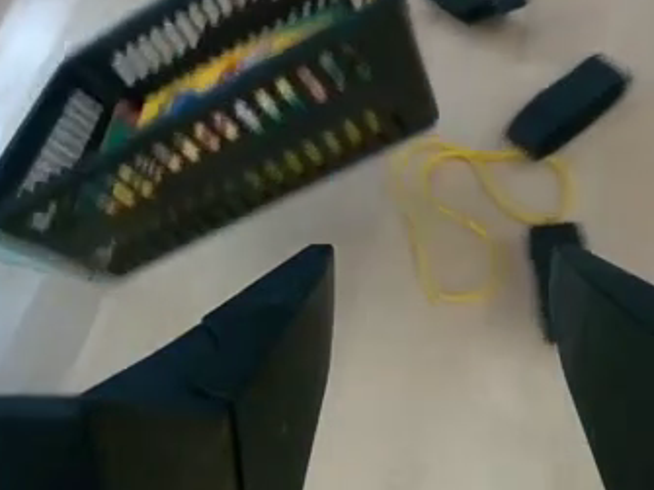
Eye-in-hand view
Query: Left/right offset of the black clip located at 569,102 with respect to the end effector in centimeters?
Result: right by 7.2 centimeters
Query: what depth is the black clip located at 569,102 at
[centimeters]
Result: 28.1 centimeters
